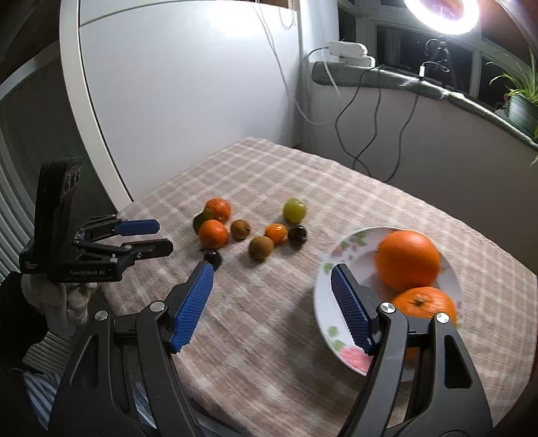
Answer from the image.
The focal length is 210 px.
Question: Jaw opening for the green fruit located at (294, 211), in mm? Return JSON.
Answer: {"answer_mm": 30}

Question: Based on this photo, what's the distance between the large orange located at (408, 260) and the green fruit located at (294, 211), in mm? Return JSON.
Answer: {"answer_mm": 159}

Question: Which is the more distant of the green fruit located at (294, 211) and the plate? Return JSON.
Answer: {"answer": "green fruit"}

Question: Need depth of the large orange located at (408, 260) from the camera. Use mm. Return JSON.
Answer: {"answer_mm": 160}

